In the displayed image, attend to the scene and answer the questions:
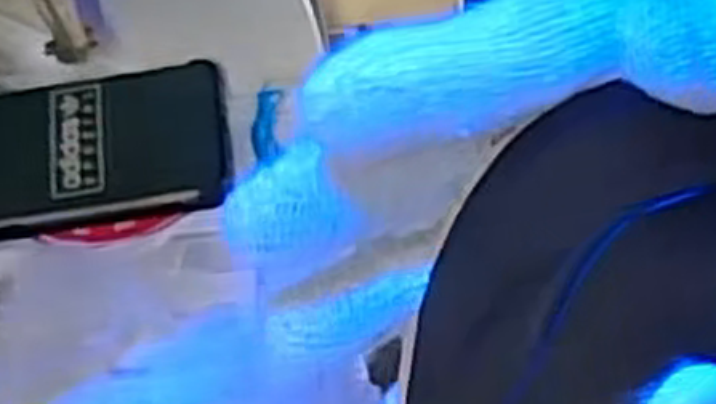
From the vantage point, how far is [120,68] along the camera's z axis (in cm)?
57.1

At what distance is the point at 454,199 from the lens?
0.259 m

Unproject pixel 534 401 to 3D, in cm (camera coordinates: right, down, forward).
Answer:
(3.3, 3.7, 22.5)

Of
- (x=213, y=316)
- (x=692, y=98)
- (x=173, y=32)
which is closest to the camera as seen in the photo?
(x=692, y=98)

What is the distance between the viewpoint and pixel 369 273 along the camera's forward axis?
0.262m

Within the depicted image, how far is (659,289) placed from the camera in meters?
0.215

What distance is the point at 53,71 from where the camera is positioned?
567 mm

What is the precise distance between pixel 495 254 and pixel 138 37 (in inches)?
14.25

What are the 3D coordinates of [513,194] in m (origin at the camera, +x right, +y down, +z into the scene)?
(0.032, -0.001, 0.247)

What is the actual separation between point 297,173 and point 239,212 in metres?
0.013

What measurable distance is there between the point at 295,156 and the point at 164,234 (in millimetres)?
297

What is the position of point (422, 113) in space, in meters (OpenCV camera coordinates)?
(0.012, -0.016, 0.225)

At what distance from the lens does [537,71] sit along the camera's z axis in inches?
9.28

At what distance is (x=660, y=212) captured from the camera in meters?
0.226

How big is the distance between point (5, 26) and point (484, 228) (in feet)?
1.263

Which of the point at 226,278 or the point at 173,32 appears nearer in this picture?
the point at 226,278

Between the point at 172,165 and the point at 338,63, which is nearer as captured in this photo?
the point at 338,63

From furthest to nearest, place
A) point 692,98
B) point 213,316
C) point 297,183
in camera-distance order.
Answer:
point 213,316 → point 297,183 → point 692,98

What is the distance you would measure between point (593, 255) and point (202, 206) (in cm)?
32.1

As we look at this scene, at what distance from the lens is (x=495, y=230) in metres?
0.248

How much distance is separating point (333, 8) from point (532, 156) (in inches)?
15.26

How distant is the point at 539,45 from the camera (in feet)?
0.771
